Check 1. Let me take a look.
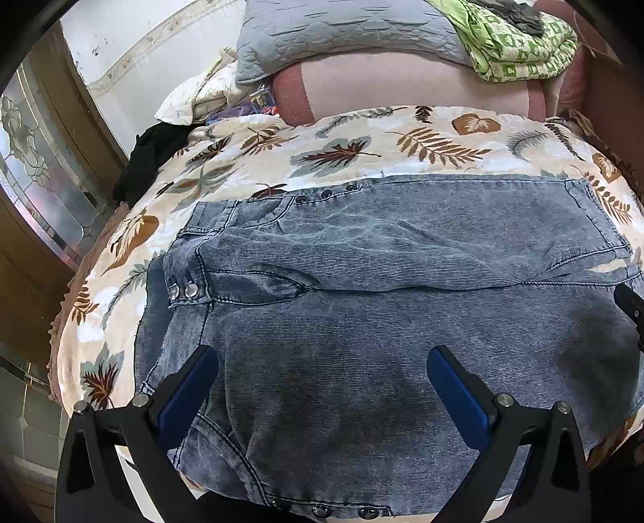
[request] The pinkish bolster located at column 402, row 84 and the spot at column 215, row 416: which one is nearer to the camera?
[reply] The spot at column 215, row 416 is closer to the camera.
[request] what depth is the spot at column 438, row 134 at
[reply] It's roughly 36.8 centimeters from the lens.
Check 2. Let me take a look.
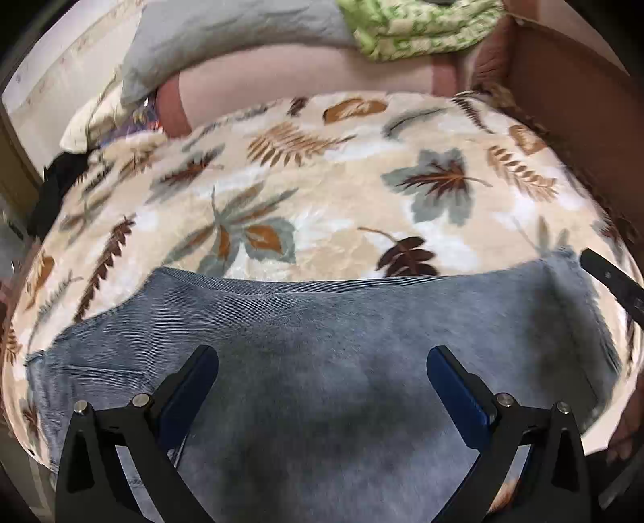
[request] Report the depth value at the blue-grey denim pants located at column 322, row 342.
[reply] Depth: 16.8 centimeters.
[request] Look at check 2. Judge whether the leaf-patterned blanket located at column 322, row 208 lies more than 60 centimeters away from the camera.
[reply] no
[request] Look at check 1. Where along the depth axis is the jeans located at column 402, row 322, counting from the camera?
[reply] 18.0 centimeters, roughly.
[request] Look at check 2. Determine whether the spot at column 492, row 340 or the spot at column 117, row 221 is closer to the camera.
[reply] The spot at column 492, row 340 is closer.
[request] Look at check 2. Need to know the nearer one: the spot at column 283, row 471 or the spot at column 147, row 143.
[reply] The spot at column 283, row 471 is closer.
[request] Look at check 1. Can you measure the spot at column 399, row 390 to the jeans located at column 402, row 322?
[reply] Just about 5.3 centimeters.
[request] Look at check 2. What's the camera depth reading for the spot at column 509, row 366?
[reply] The camera is 13.7 centimeters from the spot at column 509, row 366.
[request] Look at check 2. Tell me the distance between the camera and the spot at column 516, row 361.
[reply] That's 13.7 centimeters.
